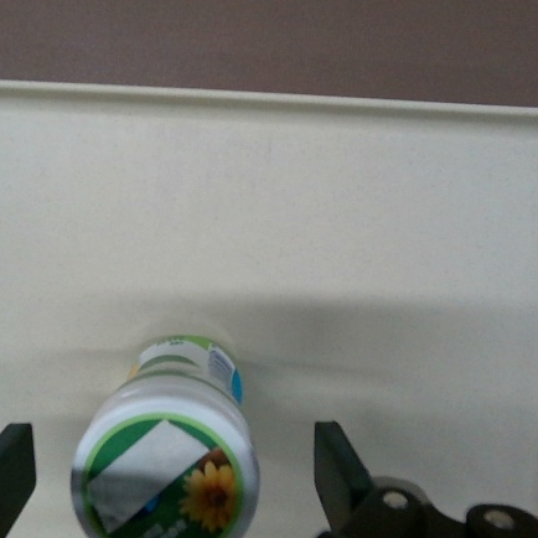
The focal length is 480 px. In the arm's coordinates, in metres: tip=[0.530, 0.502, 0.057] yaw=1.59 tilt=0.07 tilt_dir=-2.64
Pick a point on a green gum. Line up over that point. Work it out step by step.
Green gum: at (167, 472)
Spot straight below the gripper: (176, 426)
Gap right in the picture ≈ 0.000 m
Gap up in the picture ≈ -0.003 m
Picture right, in the arm's axes = (cos(yaw), sin(yaw)) = (cos(1.59), sin(1.59)) = (-0.019, 1.000)
Picture up, in the arm's axes = (-sin(yaw), cos(yaw)) = (-1.000, -0.019)
Move = gap right × picture right + gap up × picture up = 0.000 × (-0.019, 1.000) + (-0.003) × (-1.000, -0.019) = (0.003, 0.000) m
Goal = tip + move = (0.530, 0.502) + (0.003, 0.000) = (0.533, 0.502) m
Length of the move = √(0.003² + 0.000²) = 0.003 m
Lined up before moving (within 0.02 m)? 0.003 < 0.02, so yes
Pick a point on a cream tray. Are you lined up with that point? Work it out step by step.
Cream tray: at (362, 212)
Spot straight below the gripper: (176, 426)
Gap right in the picture ≈ 0.077 m
Gap up in the picture ≈ 0.071 m
Picture right, in the arm's axes = (cos(yaw), sin(yaw)) = (cos(1.59), sin(1.59)) = (-0.019, 1.000)
Picture up, in the arm's axes = (-sin(yaw), cos(yaw)) = (-1.000, -0.019)
Move = gap right × picture right + gap up × picture up = 0.077 × (-0.019, 1.000) + 0.071 × (-1.000, -0.019) = (-0.072, 0.076) m
Goal = tip + move = (0.530, 0.502) + (-0.072, 0.076) = (0.458, 0.578) m
Length of the move = √((-0.072)² + 0.076²) = 0.105 m
Lined up (within 0.02 m)? 0.105 ≥ 0.02, so no
